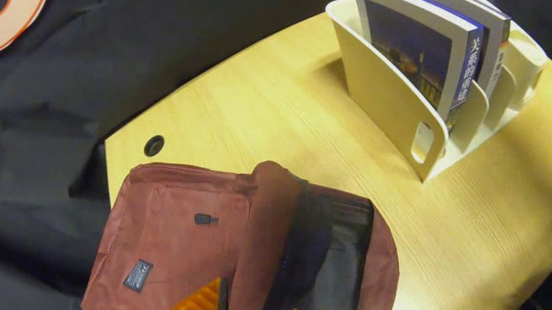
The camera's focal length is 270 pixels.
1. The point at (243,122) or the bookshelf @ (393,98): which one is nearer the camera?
the bookshelf @ (393,98)
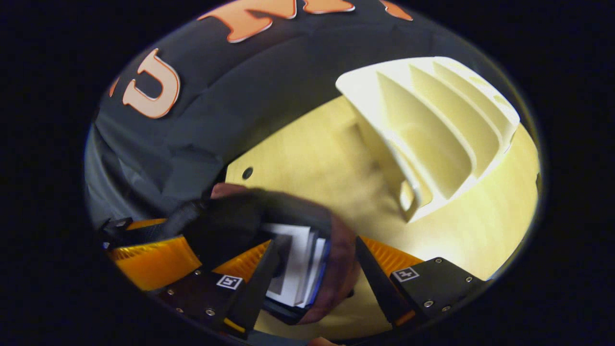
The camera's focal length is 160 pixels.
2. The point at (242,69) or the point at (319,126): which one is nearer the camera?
the point at (242,69)
